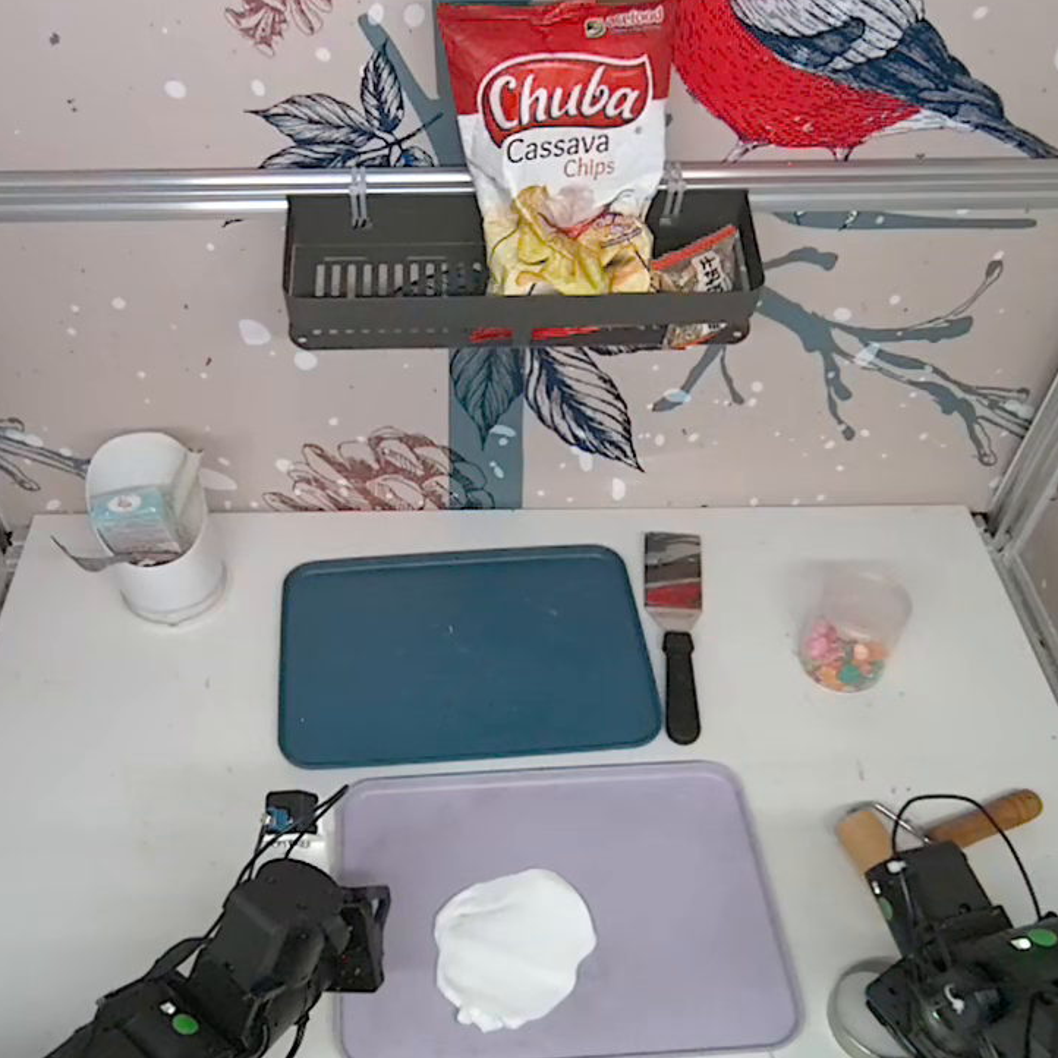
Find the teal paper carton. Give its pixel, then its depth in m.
(138, 523), 1.063 m
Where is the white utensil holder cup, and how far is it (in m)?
(186, 588), 1.114 m
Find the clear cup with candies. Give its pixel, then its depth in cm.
(857, 617), 103.1 cm
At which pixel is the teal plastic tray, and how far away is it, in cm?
(412, 657), 110.6 cm
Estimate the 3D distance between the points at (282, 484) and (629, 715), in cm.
48.4
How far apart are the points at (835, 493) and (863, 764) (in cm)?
36.9
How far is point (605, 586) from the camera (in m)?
1.171
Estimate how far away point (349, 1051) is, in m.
0.850
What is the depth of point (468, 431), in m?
1.193
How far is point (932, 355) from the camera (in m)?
1.134
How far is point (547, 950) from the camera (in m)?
0.903
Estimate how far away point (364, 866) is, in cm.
95.5
